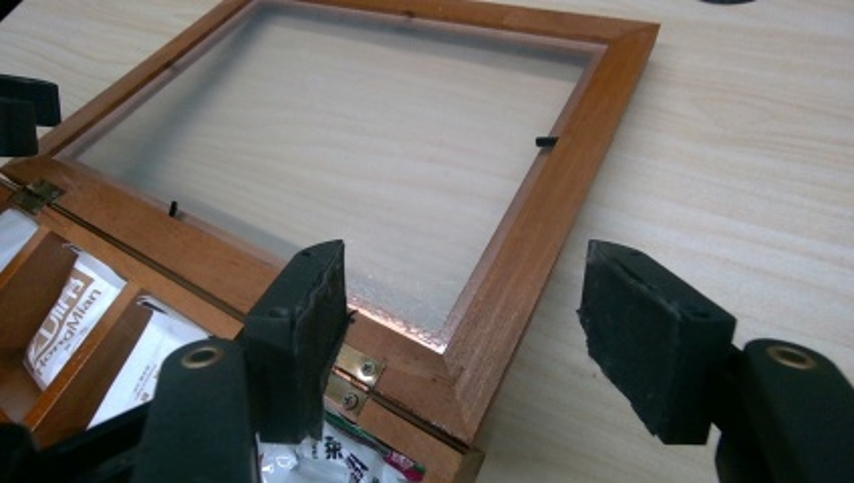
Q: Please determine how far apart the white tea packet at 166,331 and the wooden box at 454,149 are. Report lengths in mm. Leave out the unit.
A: 142
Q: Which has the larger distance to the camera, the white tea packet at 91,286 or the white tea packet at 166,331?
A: white tea packet at 91,286
